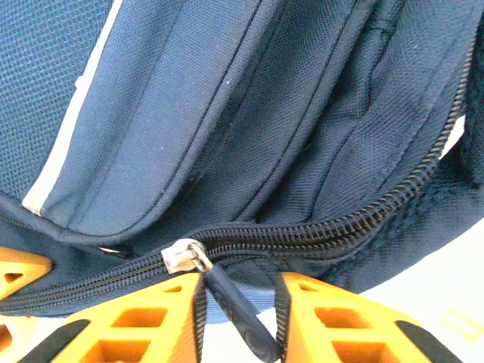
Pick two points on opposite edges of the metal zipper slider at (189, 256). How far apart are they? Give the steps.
True size ~ 1.7 cm
Endpoints: (165, 265), (205, 251)
Size in the image = sqrt((205 - 165)**2 + (265 - 251)**2) = 42 px
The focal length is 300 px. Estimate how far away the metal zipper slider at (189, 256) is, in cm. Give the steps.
Depth = focal length * true size / size in the image = 300 * 1.7 / 42 = 12.1 cm
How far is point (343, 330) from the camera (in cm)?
6.0
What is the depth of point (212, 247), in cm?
11.7
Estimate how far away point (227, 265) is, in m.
0.121
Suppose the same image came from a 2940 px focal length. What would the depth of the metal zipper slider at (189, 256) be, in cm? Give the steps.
Depth = focal length * true size / size in the image = 2940 * 1.7 / 42 = 119.0 cm
